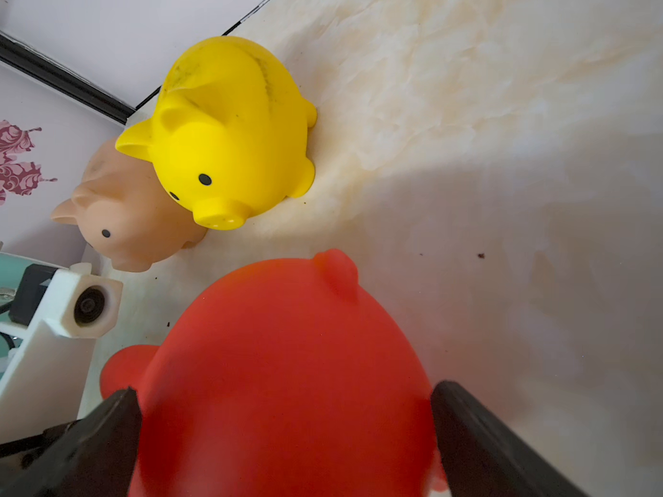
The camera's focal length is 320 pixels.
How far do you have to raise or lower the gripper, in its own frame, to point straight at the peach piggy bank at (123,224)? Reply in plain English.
In the tool frame, the vertical correction needed to align with the peach piggy bank at (123,224) is 0.029 m down.
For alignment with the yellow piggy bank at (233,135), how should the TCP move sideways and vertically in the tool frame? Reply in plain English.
Translate 0.031 m to the left and 0.049 m up.
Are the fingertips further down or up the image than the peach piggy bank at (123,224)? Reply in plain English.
In the image, the fingertips appear further down.
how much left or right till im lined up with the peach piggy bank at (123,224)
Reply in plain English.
Should be 0.134 m to the left.
